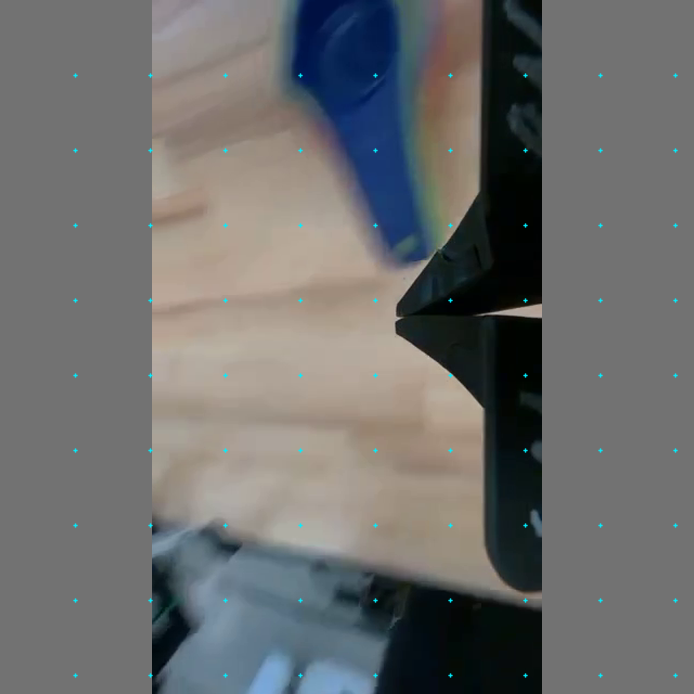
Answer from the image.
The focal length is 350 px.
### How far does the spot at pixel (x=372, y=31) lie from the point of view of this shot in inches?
About 6.1in

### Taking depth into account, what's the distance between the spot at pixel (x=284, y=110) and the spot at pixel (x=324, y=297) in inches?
About 5.3in

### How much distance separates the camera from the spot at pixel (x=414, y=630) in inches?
About 14.2in

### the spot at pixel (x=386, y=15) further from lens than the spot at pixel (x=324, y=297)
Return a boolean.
False

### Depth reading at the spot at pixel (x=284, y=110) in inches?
About 9.4in

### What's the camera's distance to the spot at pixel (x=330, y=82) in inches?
About 6.8in

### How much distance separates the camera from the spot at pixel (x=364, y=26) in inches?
About 6.1in

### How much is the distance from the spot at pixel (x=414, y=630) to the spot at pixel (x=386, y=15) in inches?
About 19.2in

